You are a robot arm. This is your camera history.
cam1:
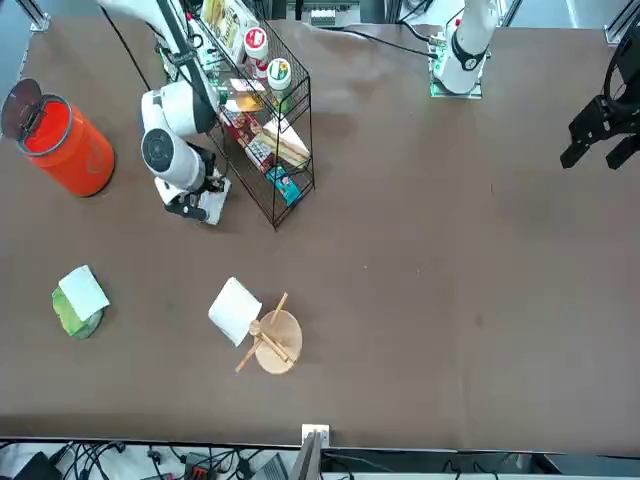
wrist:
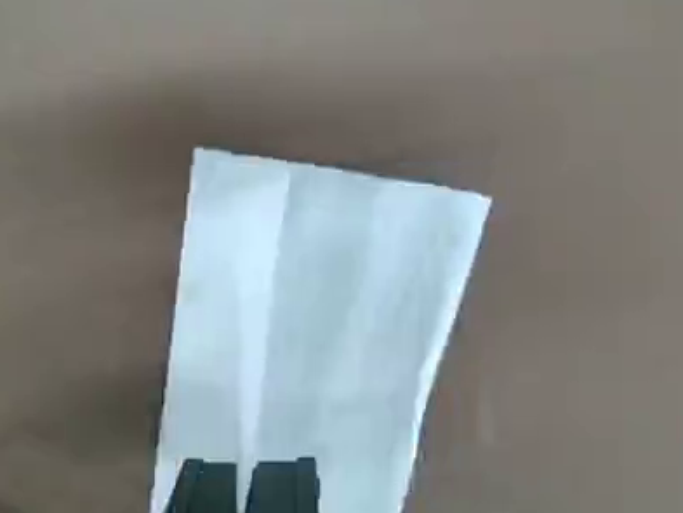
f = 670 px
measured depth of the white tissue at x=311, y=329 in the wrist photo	216 millimeters
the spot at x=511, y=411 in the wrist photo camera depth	229 millimeters
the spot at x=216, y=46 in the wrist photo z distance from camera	177 millimeters
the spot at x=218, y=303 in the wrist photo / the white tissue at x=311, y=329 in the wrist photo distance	31 millimeters
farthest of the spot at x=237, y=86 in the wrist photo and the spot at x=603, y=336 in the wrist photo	the spot at x=603, y=336 in the wrist photo
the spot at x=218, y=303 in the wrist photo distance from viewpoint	207 millimeters
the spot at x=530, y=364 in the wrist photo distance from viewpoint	224 millimeters
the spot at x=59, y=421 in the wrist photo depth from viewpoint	209 millimeters
